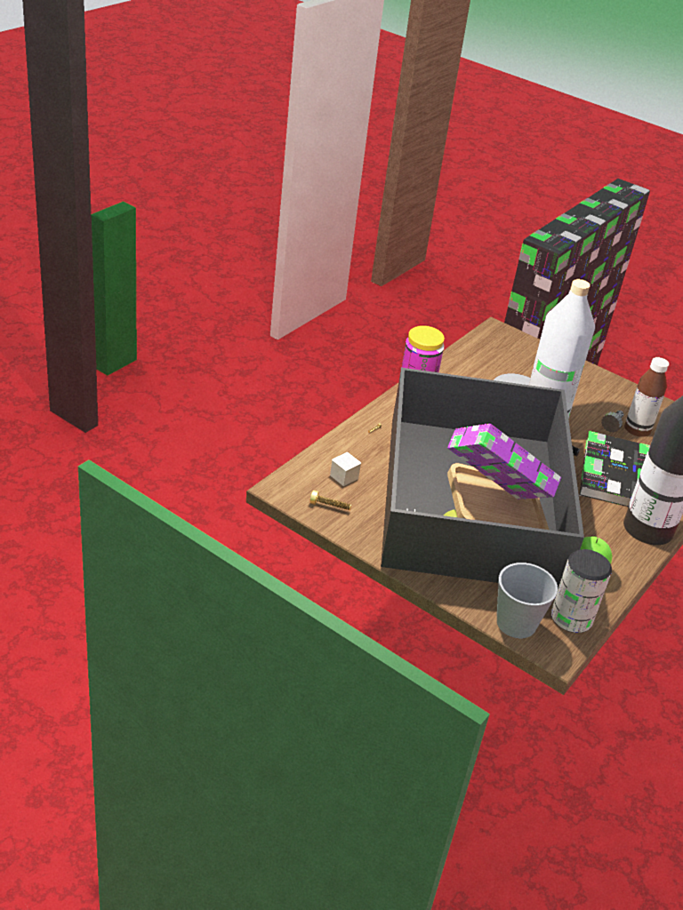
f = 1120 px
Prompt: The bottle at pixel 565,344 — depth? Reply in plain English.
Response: About 1.98 m.

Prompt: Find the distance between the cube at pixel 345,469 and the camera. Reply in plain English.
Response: About 1.92 m.

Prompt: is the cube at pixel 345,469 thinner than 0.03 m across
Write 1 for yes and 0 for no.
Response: 0

